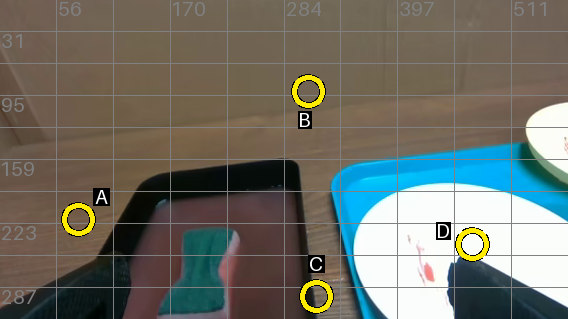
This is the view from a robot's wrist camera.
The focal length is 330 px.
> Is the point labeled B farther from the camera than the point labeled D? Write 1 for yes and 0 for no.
1
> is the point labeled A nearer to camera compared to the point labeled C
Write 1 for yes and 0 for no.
0
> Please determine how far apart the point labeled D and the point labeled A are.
Straight line: 44.0 cm.
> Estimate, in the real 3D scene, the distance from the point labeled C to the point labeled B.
About 40.3 cm.
